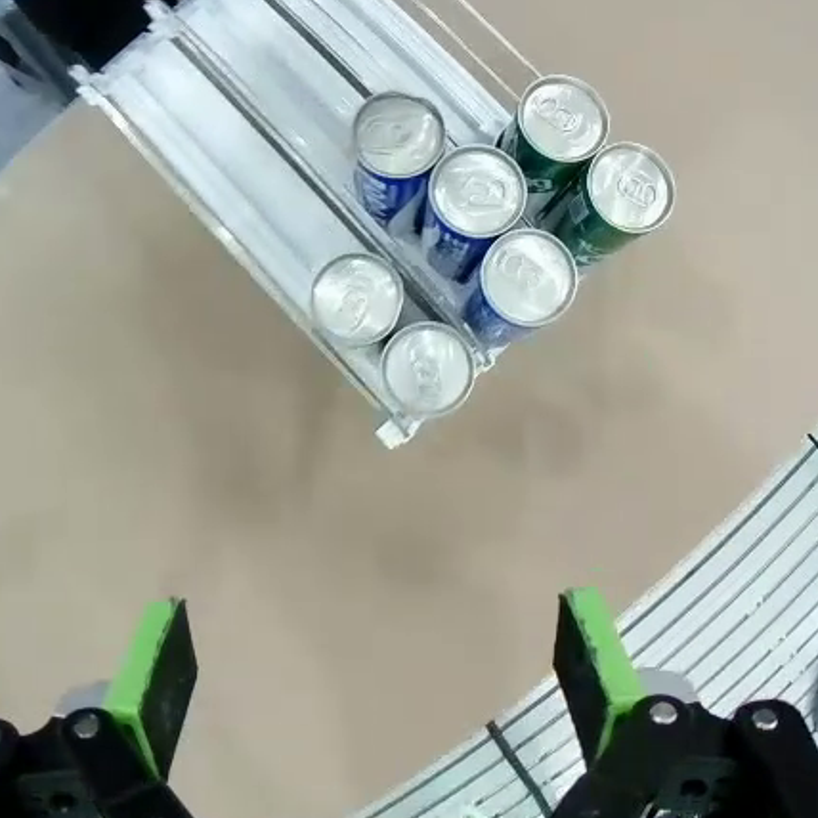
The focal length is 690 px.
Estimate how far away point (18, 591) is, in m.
0.50
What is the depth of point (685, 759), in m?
0.08
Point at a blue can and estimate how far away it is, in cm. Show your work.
Pixel: (476, 188)
Opposite edges: (432, 179), (497, 235)
Size in the image = √((497 - 432)² + (235 - 179)²) = 86 px
True size ≈ 4.6 cm
Depth = focal length · true size / size in the image = 690 · 4.6 / 86 = 36.9 cm
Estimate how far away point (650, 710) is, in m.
0.09
